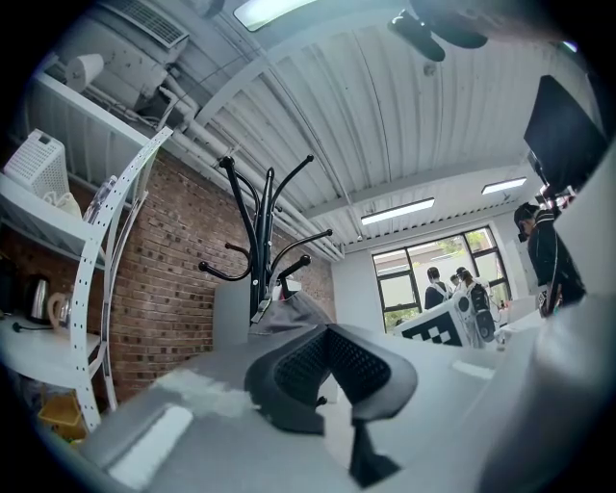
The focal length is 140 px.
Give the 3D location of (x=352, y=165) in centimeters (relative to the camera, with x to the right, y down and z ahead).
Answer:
(52.8, -103.6, 162.3)

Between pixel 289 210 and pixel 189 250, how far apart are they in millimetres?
1204

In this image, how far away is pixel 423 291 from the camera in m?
2.83

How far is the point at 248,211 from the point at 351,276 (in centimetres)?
284.4

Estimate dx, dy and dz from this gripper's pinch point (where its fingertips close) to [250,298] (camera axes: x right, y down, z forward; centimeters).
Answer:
(-13.9, 5.8, 18.8)

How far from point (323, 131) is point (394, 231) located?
285.1cm

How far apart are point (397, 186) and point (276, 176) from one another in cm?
165.1

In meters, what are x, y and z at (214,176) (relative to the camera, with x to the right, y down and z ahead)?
(-0.978, -0.732, 1.234)

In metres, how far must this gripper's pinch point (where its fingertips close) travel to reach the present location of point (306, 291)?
2.41

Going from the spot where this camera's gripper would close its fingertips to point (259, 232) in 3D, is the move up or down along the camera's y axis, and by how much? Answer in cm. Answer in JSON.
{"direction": "up", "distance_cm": 9.3}

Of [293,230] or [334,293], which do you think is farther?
[334,293]

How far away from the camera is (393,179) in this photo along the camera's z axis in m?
1.80

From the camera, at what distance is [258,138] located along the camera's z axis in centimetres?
125.2

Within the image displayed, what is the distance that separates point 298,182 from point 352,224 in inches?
59.88

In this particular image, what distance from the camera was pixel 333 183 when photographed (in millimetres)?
1927

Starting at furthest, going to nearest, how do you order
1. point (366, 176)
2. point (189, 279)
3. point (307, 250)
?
point (307, 250), point (366, 176), point (189, 279)

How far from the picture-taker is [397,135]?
1212mm

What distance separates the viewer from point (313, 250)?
3.11 m

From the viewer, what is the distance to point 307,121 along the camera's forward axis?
1134 millimetres

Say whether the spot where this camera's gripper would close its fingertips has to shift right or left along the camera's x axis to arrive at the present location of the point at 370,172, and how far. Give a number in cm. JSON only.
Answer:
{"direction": "right", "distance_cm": 78.5}

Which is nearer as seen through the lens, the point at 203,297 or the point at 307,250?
the point at 203,297

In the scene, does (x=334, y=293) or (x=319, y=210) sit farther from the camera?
(x=334, y=293)

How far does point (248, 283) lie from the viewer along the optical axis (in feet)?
2.81

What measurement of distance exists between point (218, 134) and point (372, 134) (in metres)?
1.61

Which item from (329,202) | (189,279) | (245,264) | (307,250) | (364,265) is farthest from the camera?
(364,265)

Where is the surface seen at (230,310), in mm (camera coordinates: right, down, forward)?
(-539, 422, 868)

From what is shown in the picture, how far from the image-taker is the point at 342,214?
2.59m
